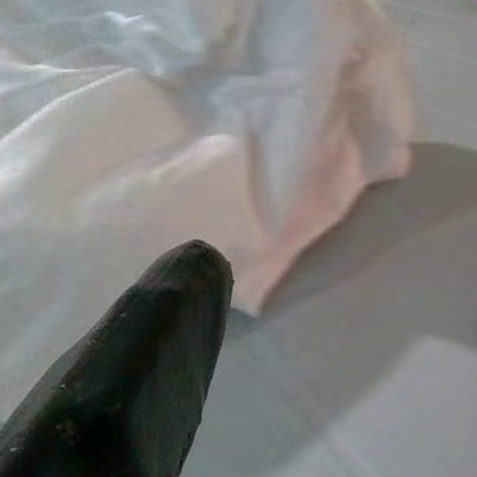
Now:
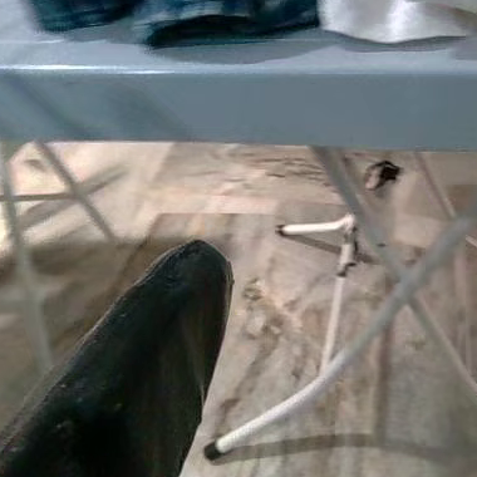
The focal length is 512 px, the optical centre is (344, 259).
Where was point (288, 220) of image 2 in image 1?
hidden
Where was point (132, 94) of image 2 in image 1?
out of view
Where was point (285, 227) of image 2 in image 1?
hidden
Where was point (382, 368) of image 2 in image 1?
out of view
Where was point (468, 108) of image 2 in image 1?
out of view
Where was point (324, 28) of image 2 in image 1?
out of view
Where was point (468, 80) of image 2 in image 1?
out of view
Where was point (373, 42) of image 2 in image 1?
out of view
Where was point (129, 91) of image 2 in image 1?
out of view
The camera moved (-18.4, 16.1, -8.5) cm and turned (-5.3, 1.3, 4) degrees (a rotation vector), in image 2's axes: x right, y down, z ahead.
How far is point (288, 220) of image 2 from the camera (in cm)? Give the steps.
Match in image 1: hidden, so can't triangulate
Depth ≈ 127.0 cm
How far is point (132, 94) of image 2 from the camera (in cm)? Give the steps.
Match in image 1: out of view, so can't triangulate
Depth ≈ 25.6 cm
